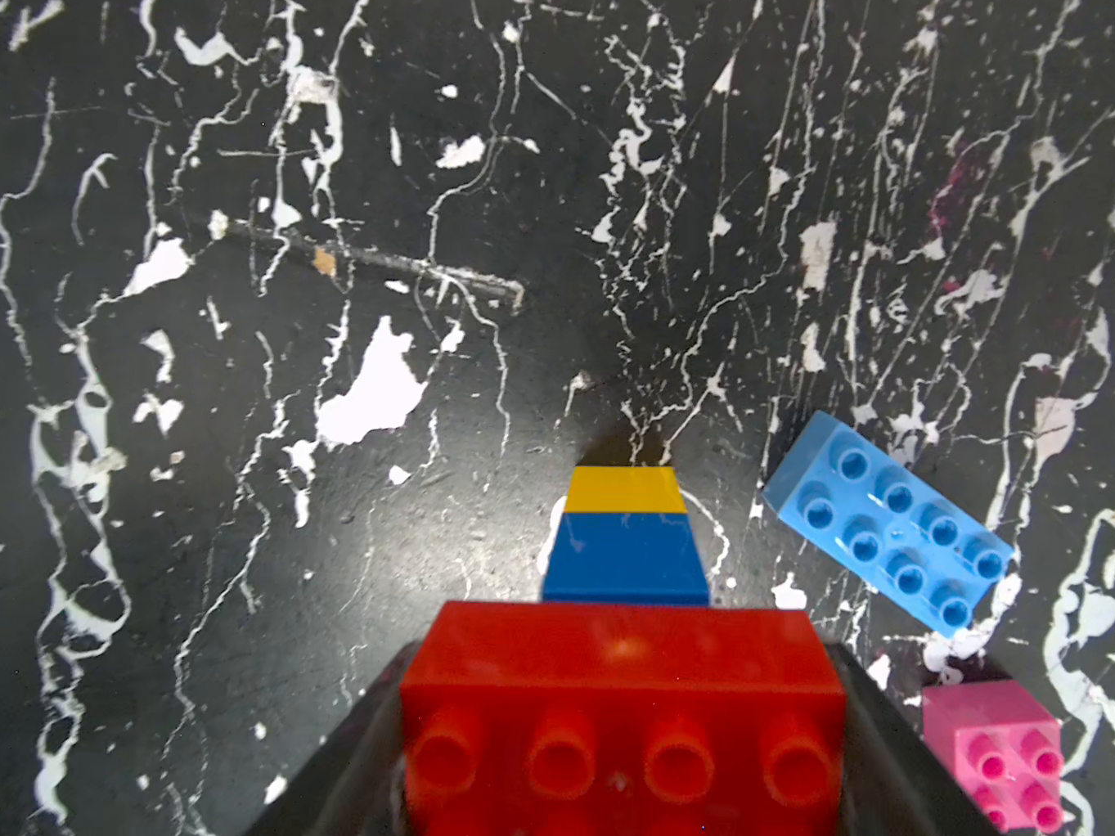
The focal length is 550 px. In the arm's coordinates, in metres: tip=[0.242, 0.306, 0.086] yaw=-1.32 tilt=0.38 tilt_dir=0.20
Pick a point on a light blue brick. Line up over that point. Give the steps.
Light blue brick: at (887, 523)
Going straight down, the gripper lands at: (635, 668)
Offset right in the image: about 0.074 m
Offset up in the image: about 0.001 m
Image right, in the arm's axes = (cos(yaw), sin(yaw)) = (cos(-1.32), sin(-1.32)) = (0.248, -0.969)
Image up, in the arm's axes = (-sin(yaw), cos(yaw)) = (0.969, 0.248)
Move = offset right * image right + offset up * image up = 0.074 * (0.248, -0.969) + 0.001 * (0.969, 0.248) = (0.019, -0.071) m
Target = tip + move = (0.242, 0.306) + (0.019, -0.071) = (0.261, 0.235) m
Distance to move = sqrt(0.019^2 + (-0.071)^2) = 0.073 m
Lined up before moving (within 0.02 m)? 0.073 >= 0.02, so no
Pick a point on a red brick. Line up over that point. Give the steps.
Red brick: at (613, 649)
Going straight down, the gripper lands at: (635, 668)
Offset right in the image: about -0.004 m
Offset up in the image: about 0.008 m
Image right, in the arm's axes = (cos(yaw), sin(yaw)) = (cos(-1.32), sin(-1.32)) = (0.248, -0.969)
Image up, in the arm's axes = (-sin(yaw), cos(yaw)) = (0.969, 0.248)
Move = offset right * image right + offset up * image up = -0.004 * (0.248, -0.969) + 0.008 * (0.969, 0.248) = (0.007, 0.006) m
Target = tip + move = (0.242, 0.306) + (0.007, 0.006) = (0.249, 0.312) m
Distance to move = sqrt(0.007^2 + 0.006^2) = 0.009 m
Lined up before moving (within 0.02 m)? 0.009 < 0.02, so yes
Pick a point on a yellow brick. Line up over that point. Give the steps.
Yellow brick: at (626, 486)
Going straight down, the gripper lands at: (635, 668)
Offset right in the image: about -0.002 m
Offset up in the image: about 0.010 m
Image right, in the arm's axes = (cos(yaw), sin(yaw)) = (cos(-1.32), sin(-1.32)) = (0.248, -0.969)
Image up, in the arm's axes = (-sin(yaw), cos(yaw)) = (0.969, 0.248)
Move = offset right * image right + offset up * image up = -0.002 * (0.248, -0.969) + 0.010 * (0.969, 0.248) = (0.009, 0.004) m
Target = tip + move = (0.242, 0.306) + (0.009, 0.004) = (0.251, 0.310) m
Distance to move = sqrt(0.009^2 + 0.004^2) = 0.010 m
Lined up before moving (within 0.02 m)? 0.010 < 0.02, so yes
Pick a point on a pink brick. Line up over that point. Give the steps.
Pink brick: at (994, 752)
Going straight down, the gripper lands at: (635, 668)
Offset right in the image: about 0.108 m
Offset up in the image: about -0.064 m
Image right, in the arm's axes = (cos(yaw), sin(yaw)) = (cos(-1.32), sin(-1.32)) = (0.248, -0.969)
Image up, in the arm's axes = (-sin(yaw), cos(yaw)) = (0.969, 0.248)
Move = offset right * image right + offset up * image up = 0.108 * (0.248, -0.969) + (-0.064) * (0.969, 0.248) = (-0.035, -0.121) m
Target = tip + move = (0.242, 0.306) + (-0.035, -0.121) = (0.207, 0.185) m
Distance to move = sqrt((-0.035)^2 + (-0.121)^2) = 0.126 m
Lined up before moving (within 0.02 m)? 0.126 >= 0.02, so no
